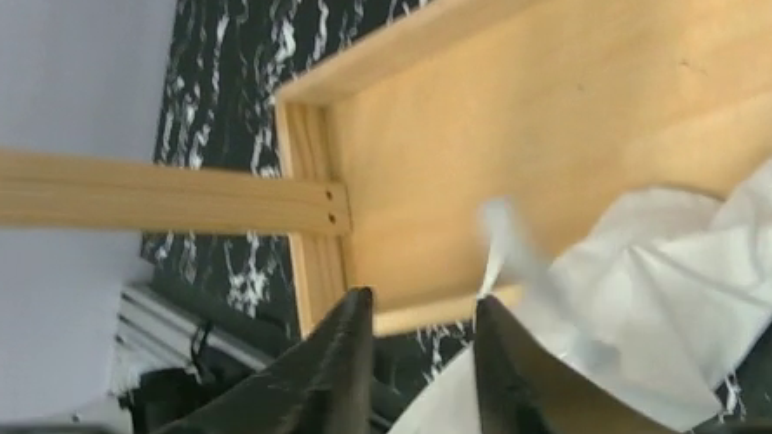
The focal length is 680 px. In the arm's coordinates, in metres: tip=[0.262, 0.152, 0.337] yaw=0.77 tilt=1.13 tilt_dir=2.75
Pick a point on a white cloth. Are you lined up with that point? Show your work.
White cloth: at (661, 299)
Going straight down, the gripper lands at: (758, 294)
Error right in the image ≈ -0.047 m
Error up in the image ≈ -0.002 m
Image right, in the arm's axes = (cos(yaw), sin(yaw)) = (cos(0.77), sin(0.77)) = (0.718, 0.696)
Image up, in the arm's axes = (-sin(yaw), cos(yaw)) = (-0.696, 0.718)
Move = error right × image right + error up × image up = -0.047 × (0.718, 0.696) + (-0.002) × (-0.696, 0.718) = (-0.032, -0.034) m
New position = tip + move = (0.262, 0.152) + (-0.032, -0.034) = (0.230, 0.118) m
Distance to move = √((-0.032)² + (-0.034)²) = 0.047 m
Lined up (within 0.02 m)? 0.047 ≥ 0.02, so no
